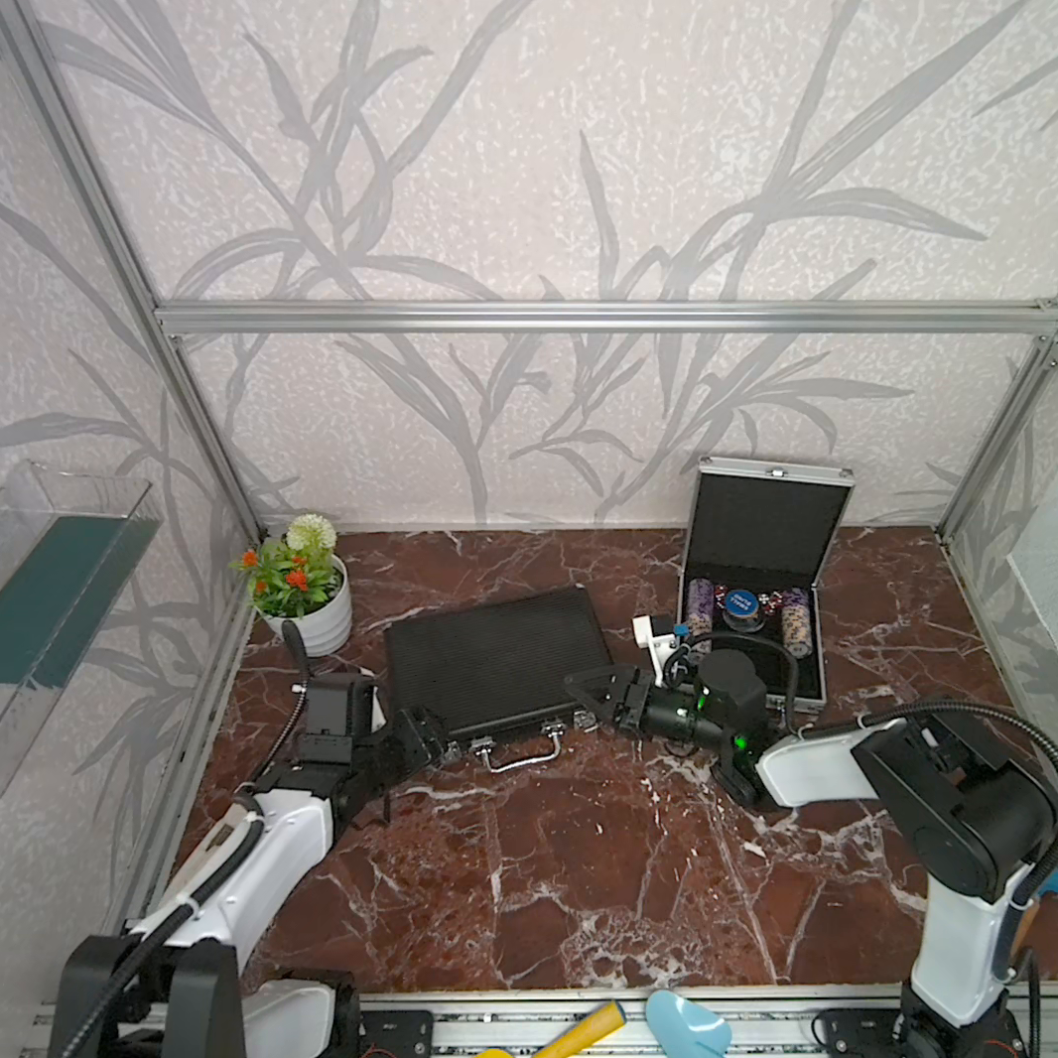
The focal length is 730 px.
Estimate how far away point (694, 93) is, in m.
0.788
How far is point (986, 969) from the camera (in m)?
0.594
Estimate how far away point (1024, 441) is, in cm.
108.7
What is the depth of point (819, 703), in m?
0.988
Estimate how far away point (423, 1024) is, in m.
0.762
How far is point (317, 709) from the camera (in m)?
0.684
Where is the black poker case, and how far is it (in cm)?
(511, 666), 100.1 cm
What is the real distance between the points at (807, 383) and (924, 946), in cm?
75.2
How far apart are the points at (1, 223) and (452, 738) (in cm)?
71.9
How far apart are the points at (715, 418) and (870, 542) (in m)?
0.351
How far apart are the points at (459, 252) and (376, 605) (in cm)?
52.3
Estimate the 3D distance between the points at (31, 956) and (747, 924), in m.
0.767
